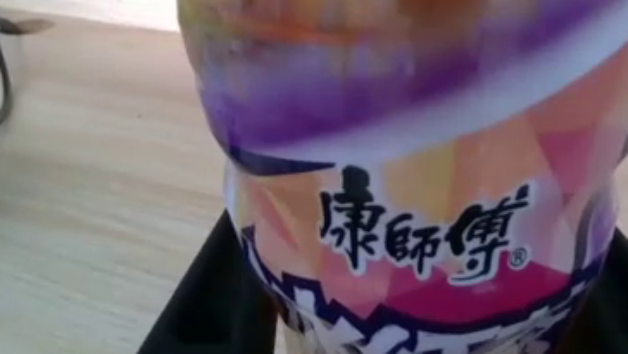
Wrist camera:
Query: How far back from the lens is the point at (166, 230)?
A: 28.6 cm
B: 13.3 cm
C: 6.2 cm
Result: A
Query: How far back from the lens is the point at (128, 37)?
A: 94.2 cm
B: 52.8 cm
Result: B
Query: How far back from the lens is the point at (11, 339)?
A: 2.7 cm
B: 23.1 cm
C: 11.3 cm
D: 5.5 cm
Result: B
Query: How far back from the lens is the point at (104, 202)?
A: 15.9 cm
B: 30.7 cm
Result: B
Query: How far back from the lens is the point at (18, 227)?
A: 29.2 cm
B: 54.6 cm
Result: A
